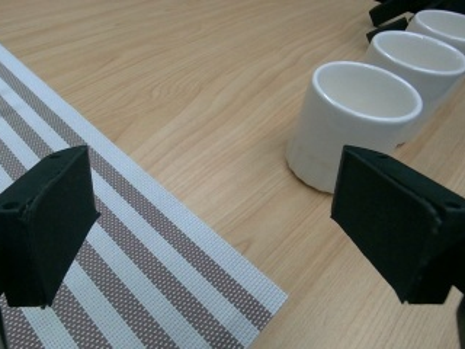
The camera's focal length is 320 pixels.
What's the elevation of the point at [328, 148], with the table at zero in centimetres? 4.2
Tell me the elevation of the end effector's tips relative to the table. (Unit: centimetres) 9.1
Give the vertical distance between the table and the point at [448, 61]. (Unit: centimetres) 6.3
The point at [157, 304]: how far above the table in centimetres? 0.0
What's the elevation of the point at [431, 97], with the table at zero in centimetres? 5.2
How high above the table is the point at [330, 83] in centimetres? 5.7
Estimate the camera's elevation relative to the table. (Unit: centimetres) 16.8
